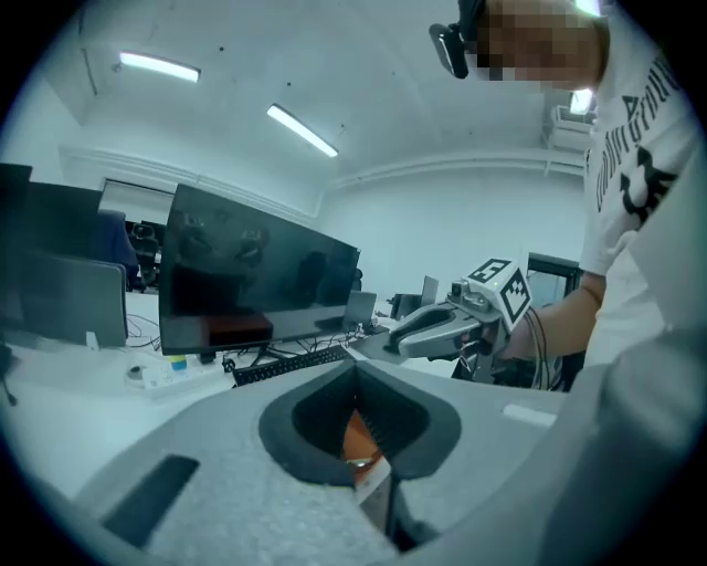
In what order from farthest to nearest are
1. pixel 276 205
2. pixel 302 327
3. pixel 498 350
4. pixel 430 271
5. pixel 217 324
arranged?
1. pixel 276 205
2. pixel 430 271
3. pixel 302 327
4. pixel 217 324
5. pixel 498 350

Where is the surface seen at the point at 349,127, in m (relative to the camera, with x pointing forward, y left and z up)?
(2.230, 0.075, 2.575)

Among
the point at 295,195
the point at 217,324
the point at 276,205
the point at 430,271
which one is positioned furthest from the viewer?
the point at 295,195

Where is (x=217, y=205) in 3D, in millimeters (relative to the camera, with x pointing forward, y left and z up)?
(282, 295, 162)

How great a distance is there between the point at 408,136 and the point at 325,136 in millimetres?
1486

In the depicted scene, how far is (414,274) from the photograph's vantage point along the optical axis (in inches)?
95.26

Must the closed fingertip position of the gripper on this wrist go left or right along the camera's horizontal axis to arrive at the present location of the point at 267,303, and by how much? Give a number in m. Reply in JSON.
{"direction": "left", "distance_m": 0.251}

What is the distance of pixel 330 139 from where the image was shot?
8.442ft

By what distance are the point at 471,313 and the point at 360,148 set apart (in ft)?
11.84

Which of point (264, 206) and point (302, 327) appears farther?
point (264, 206)

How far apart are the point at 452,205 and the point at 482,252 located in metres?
0.82

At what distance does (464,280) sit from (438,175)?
2912mm

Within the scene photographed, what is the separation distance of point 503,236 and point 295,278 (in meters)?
2.46

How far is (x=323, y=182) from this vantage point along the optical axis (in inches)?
146.60

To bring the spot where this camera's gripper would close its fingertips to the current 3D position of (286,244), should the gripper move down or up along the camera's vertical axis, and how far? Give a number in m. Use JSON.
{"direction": "up", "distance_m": 0.153}

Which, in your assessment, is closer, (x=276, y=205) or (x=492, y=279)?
(x=492, y=279)

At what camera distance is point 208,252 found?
295mm

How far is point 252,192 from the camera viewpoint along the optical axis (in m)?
2.54

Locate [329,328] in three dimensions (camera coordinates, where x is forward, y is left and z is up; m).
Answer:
(0.669, 0.100, -0.200)

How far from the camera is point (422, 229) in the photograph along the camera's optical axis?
94.41 inches

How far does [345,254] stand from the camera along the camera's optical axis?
2.072 ft

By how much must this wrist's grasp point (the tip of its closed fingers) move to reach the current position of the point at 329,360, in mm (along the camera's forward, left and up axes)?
(479, 100, -250)

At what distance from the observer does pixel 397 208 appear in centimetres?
270.0

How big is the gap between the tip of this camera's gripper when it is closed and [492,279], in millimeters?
186

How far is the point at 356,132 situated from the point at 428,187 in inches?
61.43

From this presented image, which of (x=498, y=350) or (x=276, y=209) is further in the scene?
(x=276, y=209)

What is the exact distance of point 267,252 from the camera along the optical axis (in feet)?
1.33
